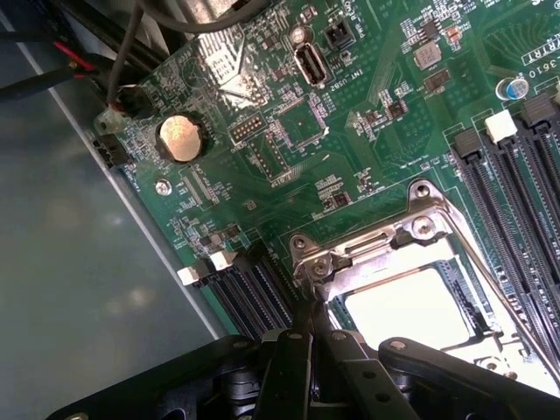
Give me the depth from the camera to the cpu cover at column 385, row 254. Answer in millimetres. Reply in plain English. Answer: The image puts the cpu cover at column 385, row 254 at a depth of 139 mm.
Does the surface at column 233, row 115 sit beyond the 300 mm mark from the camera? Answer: No
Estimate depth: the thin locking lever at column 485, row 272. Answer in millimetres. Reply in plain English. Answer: Seen from the camera, the thin locking lever at column 485, row 272 lies at a depth of 119 mm.
